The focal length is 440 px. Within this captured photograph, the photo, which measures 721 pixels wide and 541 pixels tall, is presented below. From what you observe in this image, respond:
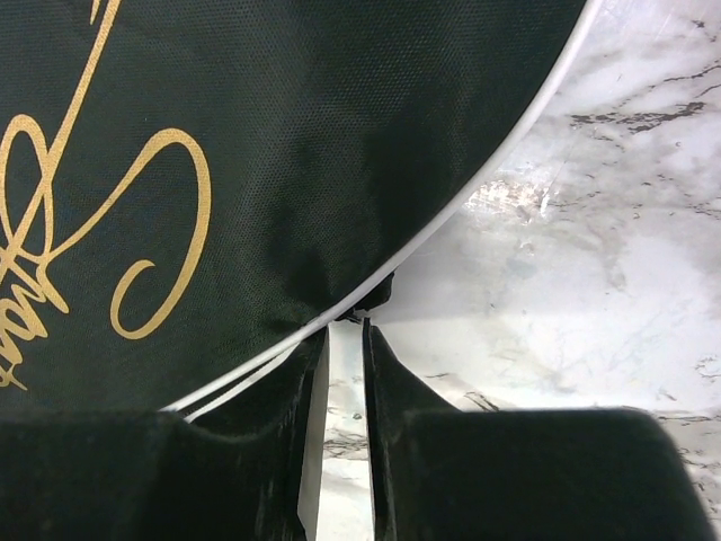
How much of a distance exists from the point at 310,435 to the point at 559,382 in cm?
11.1

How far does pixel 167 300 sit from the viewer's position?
0.424 ft

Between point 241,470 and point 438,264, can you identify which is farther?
point 438,264

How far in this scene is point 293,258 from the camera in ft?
0.394

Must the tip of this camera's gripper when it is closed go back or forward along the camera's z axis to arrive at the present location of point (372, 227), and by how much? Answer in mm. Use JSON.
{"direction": "back", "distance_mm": 33}

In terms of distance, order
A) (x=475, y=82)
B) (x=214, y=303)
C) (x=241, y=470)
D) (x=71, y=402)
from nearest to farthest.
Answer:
(x=241, y=470) → (x=475, y=82) → (x=214, y=303) → (x=71, y=402)

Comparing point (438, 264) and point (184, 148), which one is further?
point (438, 264)

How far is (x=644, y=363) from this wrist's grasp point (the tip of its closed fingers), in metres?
0.107

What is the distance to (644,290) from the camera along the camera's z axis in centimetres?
13.8

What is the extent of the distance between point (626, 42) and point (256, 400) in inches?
4.41

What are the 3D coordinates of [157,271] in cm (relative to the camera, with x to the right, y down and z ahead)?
(-5.9, -0.1, 12.7)

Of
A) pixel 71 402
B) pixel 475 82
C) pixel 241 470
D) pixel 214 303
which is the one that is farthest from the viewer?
pixel 71 402

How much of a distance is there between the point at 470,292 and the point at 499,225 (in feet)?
0.083

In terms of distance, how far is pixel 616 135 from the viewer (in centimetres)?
11.2

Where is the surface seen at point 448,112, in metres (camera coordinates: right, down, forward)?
(0.020, -0.037, 0.103)

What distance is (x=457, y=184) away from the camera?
11.1 cm

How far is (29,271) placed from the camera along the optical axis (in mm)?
132

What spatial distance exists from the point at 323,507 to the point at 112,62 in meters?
0.223

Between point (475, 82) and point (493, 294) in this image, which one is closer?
point (475, 82)

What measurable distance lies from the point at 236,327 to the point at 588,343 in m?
0.118

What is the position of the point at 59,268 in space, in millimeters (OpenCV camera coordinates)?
(-91, -1, 131)

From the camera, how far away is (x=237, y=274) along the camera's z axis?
123 mm

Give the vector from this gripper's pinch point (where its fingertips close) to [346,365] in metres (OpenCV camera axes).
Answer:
(-0.001, 0.016, 0.021)

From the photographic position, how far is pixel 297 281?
123 mm

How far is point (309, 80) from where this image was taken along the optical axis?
0.102 m

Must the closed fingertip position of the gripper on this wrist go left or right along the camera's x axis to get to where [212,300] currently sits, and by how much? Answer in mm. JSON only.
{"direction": "left", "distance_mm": 37}

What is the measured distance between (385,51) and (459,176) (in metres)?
0.034
